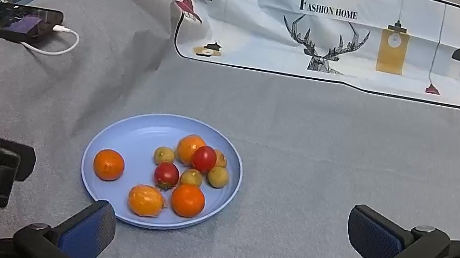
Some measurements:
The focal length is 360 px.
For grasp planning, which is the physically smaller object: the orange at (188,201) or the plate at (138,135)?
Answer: The orange
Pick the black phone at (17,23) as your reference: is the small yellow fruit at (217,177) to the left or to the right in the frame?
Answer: Right
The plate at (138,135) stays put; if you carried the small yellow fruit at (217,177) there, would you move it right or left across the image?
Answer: Left
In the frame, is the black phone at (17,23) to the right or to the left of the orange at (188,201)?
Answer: Left
